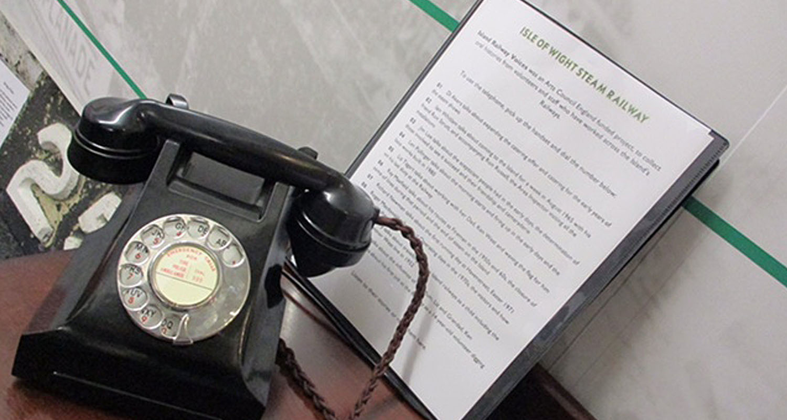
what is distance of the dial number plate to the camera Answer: ~26.7 inches
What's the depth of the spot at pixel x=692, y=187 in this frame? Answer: ~27.0 inches
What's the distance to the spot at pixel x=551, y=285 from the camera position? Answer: ~28.4 inches
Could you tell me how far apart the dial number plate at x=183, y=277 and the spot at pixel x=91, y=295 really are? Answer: ~2.1 inches
